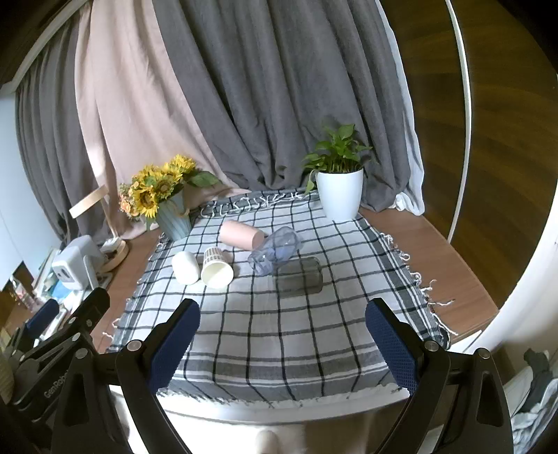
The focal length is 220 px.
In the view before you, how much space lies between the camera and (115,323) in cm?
40.9

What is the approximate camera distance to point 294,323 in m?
0.369

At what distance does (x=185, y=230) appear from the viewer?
2.277ft

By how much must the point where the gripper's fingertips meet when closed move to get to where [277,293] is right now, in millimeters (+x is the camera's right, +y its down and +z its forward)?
(-10, 75, 305)

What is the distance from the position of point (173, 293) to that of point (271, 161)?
1.703 feet

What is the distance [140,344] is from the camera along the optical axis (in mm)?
65

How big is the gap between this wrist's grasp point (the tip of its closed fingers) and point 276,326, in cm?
26.9

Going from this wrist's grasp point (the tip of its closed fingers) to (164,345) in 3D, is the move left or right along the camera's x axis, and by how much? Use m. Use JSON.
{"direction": "left", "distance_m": 0.049}

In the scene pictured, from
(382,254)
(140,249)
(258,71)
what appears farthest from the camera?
(140,249)

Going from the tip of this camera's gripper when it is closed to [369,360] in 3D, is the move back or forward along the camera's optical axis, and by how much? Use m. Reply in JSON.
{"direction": "forward", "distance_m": 0.150}

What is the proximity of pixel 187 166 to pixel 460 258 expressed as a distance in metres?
0.825

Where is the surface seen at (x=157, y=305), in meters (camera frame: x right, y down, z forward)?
(-0.308, 0.161, 0.449)

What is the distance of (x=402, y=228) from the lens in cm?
54.4

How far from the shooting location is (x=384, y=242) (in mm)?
489

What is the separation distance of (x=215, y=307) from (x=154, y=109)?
65.7cm

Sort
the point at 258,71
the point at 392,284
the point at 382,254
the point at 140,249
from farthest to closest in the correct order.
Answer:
the point at 140,249
the point at 258,71
the point at 382,254
the point at 392,284

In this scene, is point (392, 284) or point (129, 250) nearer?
point (392, 284)

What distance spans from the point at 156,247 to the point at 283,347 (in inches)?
23.04

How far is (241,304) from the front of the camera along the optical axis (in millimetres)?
426

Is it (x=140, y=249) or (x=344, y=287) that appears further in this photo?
(x=140, y=249)

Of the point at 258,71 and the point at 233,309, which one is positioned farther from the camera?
the point at 258,71

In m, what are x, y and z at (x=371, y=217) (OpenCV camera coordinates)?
(0.274, -0.069, 0.615)

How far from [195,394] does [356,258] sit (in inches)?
17.68

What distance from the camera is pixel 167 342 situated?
0.073m

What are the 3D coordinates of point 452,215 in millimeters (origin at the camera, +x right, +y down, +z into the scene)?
(444, -64, 428)

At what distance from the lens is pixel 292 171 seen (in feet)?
2.246

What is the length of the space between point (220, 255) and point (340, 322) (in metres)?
0.296
